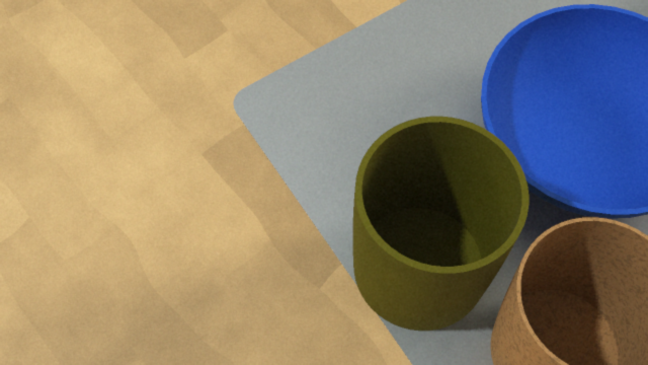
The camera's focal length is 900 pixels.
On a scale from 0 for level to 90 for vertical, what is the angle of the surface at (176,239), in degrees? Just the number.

0

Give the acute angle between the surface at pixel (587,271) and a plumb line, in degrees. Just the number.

3

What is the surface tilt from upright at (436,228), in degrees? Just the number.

90

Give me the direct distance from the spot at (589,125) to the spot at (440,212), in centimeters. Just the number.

11.1

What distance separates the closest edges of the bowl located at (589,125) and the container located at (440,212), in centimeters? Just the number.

2.4

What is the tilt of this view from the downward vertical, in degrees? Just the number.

26

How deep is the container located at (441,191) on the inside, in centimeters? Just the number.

9.6

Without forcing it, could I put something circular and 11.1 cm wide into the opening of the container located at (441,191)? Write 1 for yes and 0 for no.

0

